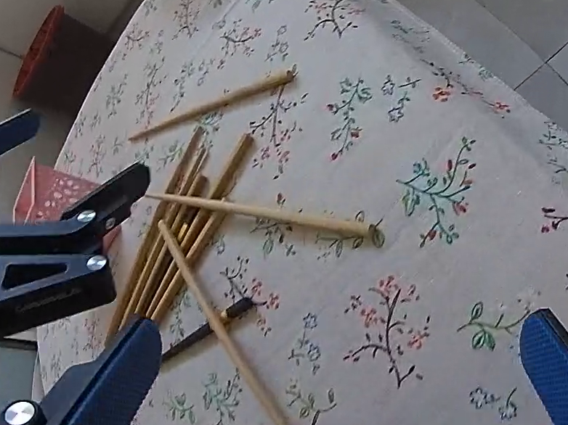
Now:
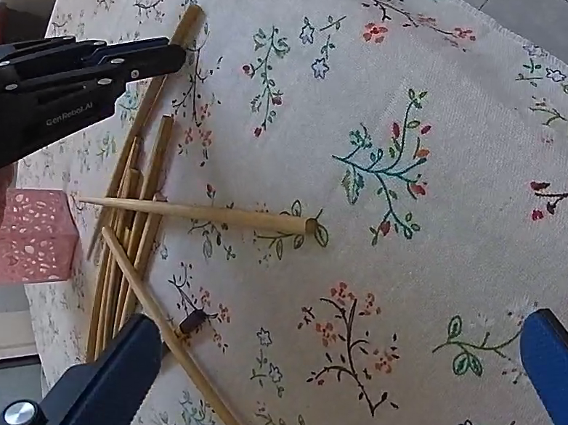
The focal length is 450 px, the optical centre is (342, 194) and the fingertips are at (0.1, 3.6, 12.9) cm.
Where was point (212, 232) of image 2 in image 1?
[276, 232]
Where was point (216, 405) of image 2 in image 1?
[249, 382]
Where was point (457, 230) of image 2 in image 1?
[487, 237]
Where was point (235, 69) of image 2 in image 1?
[319, 105]
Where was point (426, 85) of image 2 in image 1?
[475, 135]
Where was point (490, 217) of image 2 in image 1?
[511, 229]
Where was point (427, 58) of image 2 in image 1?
[477, 117]
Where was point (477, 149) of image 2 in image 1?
[507, 183]
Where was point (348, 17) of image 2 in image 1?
[422, 80]
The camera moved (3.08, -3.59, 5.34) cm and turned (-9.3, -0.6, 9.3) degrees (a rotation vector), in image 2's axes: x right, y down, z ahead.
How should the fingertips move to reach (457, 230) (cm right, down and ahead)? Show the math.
In image 1: (487, 237)
Lens distortion: small
Corrected for the turn = (487, 237) rotated by (9.3, 0.6, -9.3) degrees = (492, 140)
Shift in y = 140 - 230 = -90 px
Pixels from centre = 140 - 194 = -54 px
Depth = (focal length * move down - pixels from centre * move ahead) / shift = (450 * (-3.59) - (-54) * 5.34) / (-90) = (-1615.5 - (-288.36)) / (-90) = -1327.14 / (-90) = 14.7 cm
Right of the camera = (x - centre x) * depth / focal length = (457 - 342) * 14.7 / 450 = 3.8 cm
Down from the camera = (y - centre y) * depth / focal length = (230 - 194) * 14.7 / 450 = 1.2 cm
From the fingertips = (right, down, depth) - fingertips = (3.8, 1.2, 14.7) - (0.1, 3.6, 12.9) = (3.7, -2.4, 1.8) cm
Between the fingers? no
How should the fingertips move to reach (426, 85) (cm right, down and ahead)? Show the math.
In image 1: (475, 135)
Lens distortion: small
Corrected for the turn = (475, 135) rotated by (9.3, 0.6, -9.3) degrees = (468, 36)
Shift in y = 36 - 85 = -49 px
Pixels from centre = 36 - 194 = -158 px
Depth = (focal length * move down - pixels from centre * move ahead) / shift = (450 * (-3.59) - (-158) * 5.34) / (-49) = (-1615.5 - (-843.72)) / (-49) = -771.78 / (-49) = 15.8 cm
Right of the camera ~ 3.1 cm
Down from the camera ~ -4.0 cm
From the fingertips = (right, down, depth) - fingertips = (3.1, -4.0, 15.8) - (0.1, 3.6, 12.9) = (3.0, -7.6, 2.9) cm
Between the fingers? no
